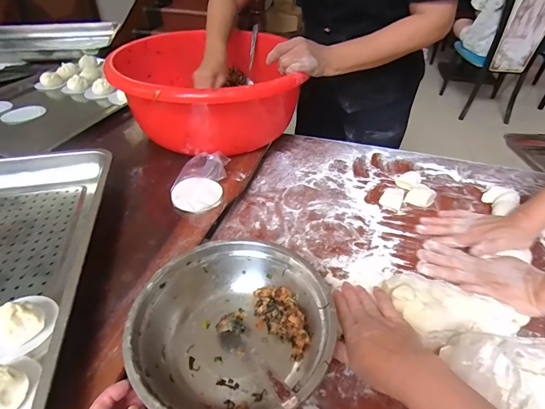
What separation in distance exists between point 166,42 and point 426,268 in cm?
75.0

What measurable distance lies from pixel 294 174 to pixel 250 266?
288mm

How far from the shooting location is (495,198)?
63.5cm

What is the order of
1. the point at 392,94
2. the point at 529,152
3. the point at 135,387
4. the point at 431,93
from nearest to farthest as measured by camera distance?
the point at 135,387
the point at 392,94
the point at 529,152
the point at 431,93

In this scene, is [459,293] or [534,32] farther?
[534,32]

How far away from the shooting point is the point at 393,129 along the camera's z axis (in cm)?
84.1

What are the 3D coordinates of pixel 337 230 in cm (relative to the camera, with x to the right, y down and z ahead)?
(11.4, 4.6, 59.3)

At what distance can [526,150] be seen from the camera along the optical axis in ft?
4.087

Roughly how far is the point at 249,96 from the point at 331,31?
11.27 inches

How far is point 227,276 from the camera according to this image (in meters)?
0.495

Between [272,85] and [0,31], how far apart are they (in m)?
1.194

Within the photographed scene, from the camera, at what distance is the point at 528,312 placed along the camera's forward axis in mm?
445

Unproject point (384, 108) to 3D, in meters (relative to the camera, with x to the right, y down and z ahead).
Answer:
(0.271, -0.231, 0.813)

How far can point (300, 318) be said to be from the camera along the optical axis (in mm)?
442

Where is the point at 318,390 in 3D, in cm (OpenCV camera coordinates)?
(5.5, 21.9, 39.7)

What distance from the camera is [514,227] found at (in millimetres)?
534

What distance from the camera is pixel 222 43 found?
0.723m

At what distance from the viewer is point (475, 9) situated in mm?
1960

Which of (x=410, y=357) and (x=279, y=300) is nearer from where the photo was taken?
(x=410, y=357)

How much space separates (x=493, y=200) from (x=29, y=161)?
85.9cm

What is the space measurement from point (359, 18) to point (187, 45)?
1.353 ft

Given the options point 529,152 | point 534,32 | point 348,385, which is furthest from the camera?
point 534,32
